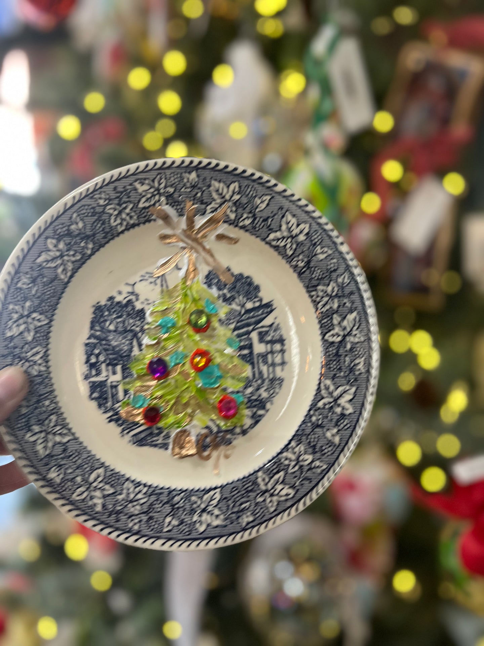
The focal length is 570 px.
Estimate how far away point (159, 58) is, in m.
0.391
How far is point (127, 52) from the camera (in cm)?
39.3
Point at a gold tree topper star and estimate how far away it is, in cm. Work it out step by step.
Position in the image: (193, 242)
Edges: (152, 207), (233, 279)
Apparent span = sqrt((233 - 152)^2 + (279 - 207)^2) = 108 px
Real span: about 4.9 cm
Depth = focal length * real span / apparent span = 570 * 4.9 / 108 = 25.9 cm
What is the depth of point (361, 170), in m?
0.402
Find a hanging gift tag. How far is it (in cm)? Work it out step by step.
Position in the image: (351, 85)
Edges: (343, 37), (357, 132)
Apparent span = sqrt((357 - 343)^2 + (132 - 37)^2) = 96 px
Real span: about 6.5 cm
Depth = focal length * real span / apparent span = 570 * 6.5 / 96 = 38.6 cm
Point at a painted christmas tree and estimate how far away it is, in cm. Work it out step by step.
Position in the image: (188, 342)
Edges: (183, 456), (192, 206)
Apparent span = sqrt((192 - 183)^2 + (456 - 206)^2) = 250 px
Real span: about 11.7 cm
Depth = focal length * real span / apparent span = 570 * 11.7 / 250 = 26.7 cm
